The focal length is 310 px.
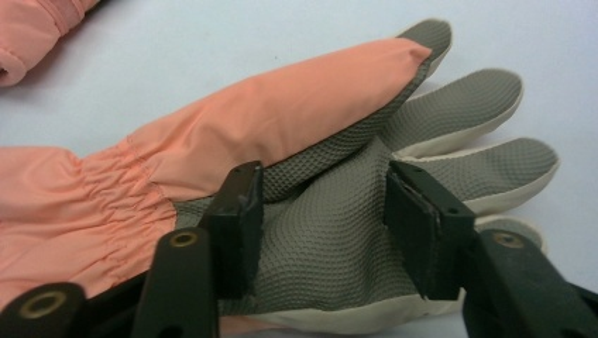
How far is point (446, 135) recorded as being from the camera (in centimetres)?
12.2

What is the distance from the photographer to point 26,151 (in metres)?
0.136

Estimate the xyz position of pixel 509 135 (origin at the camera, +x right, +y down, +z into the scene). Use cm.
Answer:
(10.7, -1.7, 15.4)

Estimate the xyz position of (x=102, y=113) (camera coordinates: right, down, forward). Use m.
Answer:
(-0.108, -0.031, 0.168)

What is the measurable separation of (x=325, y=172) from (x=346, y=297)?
4.8cm

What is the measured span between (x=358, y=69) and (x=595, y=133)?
13.5cm

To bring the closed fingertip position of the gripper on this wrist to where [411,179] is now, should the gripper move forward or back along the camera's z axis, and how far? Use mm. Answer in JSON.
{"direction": "back", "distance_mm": 26}

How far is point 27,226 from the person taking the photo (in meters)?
0.119

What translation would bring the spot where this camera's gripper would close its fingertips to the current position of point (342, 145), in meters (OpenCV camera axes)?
(0.008, -0.015, 0.004)

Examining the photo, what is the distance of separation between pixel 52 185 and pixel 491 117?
0.577 feet

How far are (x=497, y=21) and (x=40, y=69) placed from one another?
28.2cm

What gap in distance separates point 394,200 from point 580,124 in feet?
0.446

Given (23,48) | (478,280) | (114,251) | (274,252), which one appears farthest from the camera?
(23,48)

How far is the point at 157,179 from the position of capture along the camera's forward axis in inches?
4.65

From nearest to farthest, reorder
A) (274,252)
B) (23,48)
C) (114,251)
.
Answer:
(274,252) → (114,251) → (23,48)

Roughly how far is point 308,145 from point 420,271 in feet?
0.189

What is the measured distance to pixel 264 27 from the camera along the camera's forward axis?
194 mm

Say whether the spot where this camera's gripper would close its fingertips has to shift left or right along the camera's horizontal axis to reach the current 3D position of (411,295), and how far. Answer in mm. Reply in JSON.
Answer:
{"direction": "right", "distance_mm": 25}

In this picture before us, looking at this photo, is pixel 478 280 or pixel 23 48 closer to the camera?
pixel 478 280

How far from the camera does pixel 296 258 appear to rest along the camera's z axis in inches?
3.47

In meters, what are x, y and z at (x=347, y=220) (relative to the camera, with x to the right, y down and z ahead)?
(0.015, 0.016, 0.095)

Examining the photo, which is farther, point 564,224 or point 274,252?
point 564,224

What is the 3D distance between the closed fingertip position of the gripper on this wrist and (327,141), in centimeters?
1.7

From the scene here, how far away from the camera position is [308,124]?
0.109 metres

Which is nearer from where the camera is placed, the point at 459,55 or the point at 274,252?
the point at 274,252

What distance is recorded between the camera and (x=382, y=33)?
18.9 centimetres

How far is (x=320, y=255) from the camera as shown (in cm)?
8.9
